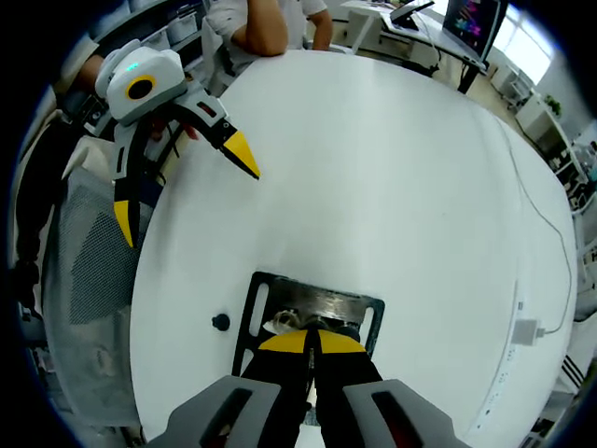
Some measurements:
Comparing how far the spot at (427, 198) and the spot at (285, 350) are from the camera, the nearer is the spot at (285, 350).
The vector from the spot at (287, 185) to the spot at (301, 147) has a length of 5.9 centimeters.
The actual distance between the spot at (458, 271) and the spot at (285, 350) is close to 21.9 centimeters.
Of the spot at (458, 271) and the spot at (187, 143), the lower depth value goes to the spot at (458, 271).
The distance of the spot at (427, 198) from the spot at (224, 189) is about 25.1 centimeters.
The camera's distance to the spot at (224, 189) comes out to 22.1 centimeters.
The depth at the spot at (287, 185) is 21.9 centimeters.
